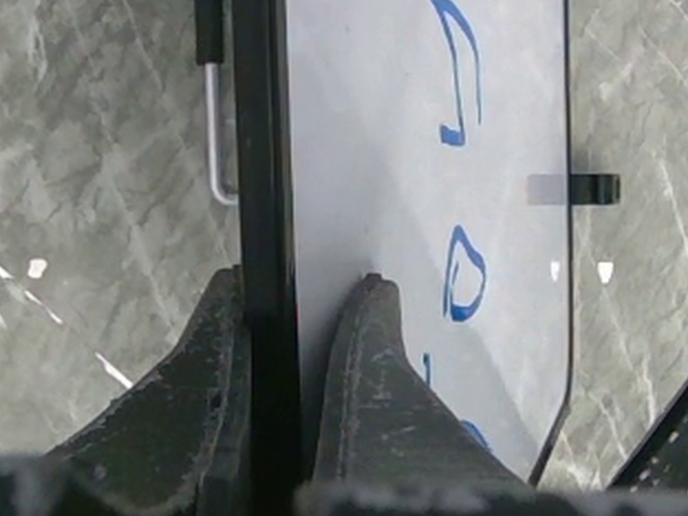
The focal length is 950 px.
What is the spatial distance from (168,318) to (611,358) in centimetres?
20.4

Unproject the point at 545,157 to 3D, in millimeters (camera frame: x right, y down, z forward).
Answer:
(71, -35, 332)

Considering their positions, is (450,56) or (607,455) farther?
(607,455)

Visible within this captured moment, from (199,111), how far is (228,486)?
290 mm

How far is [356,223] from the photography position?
0.143m

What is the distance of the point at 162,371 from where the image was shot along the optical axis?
0.102 m

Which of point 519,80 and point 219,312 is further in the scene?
point 519,80

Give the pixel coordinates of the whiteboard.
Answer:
(510, 91)

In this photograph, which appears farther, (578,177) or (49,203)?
(578,177)

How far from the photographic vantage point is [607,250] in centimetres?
42.8

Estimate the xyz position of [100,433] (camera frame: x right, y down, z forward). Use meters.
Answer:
(-0.022, 0.016, 0.088)

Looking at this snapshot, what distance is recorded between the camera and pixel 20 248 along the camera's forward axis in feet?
1.088

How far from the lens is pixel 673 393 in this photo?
451 mm

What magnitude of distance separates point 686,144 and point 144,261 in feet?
0.839

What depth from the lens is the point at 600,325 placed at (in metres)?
0.431

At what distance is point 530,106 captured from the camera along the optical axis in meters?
0.303

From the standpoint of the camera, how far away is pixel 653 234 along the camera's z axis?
43.7 cm

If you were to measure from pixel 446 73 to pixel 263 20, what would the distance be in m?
0.089
